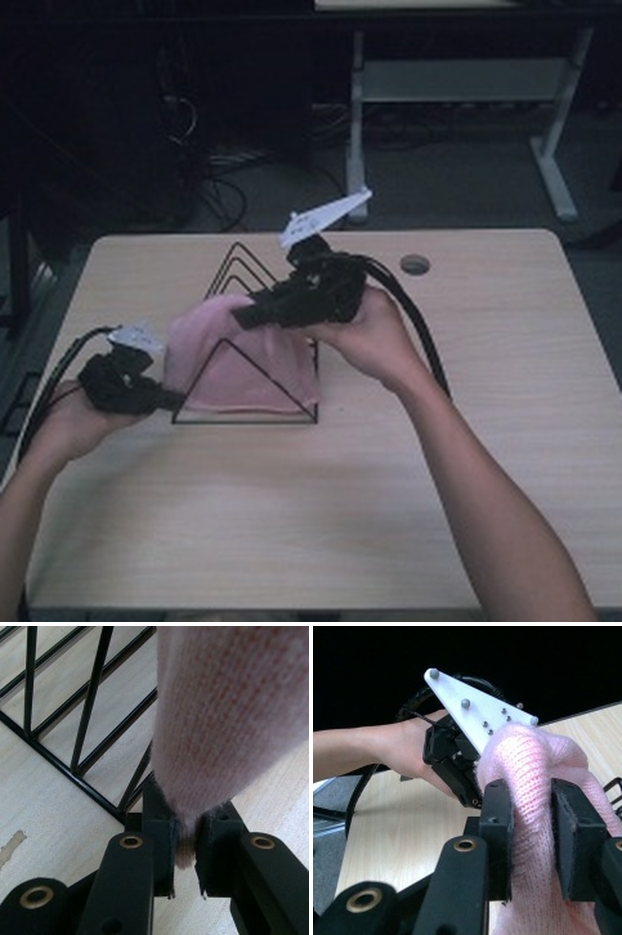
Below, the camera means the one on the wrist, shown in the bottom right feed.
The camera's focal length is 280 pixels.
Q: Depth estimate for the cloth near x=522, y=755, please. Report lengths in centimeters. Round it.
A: 10 cm or so.
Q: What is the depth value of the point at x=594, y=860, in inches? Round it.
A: Close to 3 in.
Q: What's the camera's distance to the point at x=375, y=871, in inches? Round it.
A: Depth: 14 in.
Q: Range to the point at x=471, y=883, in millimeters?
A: It's about 56 mm away.
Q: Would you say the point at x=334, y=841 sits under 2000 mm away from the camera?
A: Yes.
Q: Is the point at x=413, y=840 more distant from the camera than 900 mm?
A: No.
